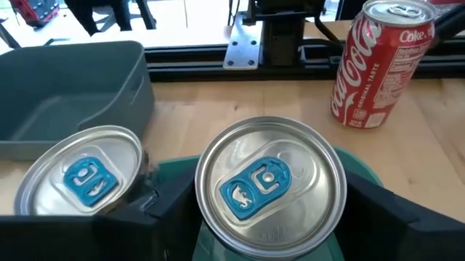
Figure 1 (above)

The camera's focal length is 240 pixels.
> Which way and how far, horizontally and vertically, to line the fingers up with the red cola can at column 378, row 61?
Move 113 millimetres right and 45 millimetres up.
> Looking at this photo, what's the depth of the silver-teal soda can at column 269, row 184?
Somewhere near 80 millimetres.
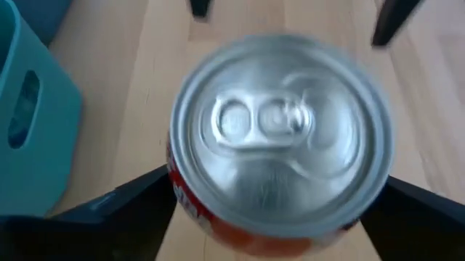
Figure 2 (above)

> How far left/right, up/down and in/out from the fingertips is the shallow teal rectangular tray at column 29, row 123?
The fingertips need to go 129 millimetres left, 15 millimetres up and 31 millimetres forward.
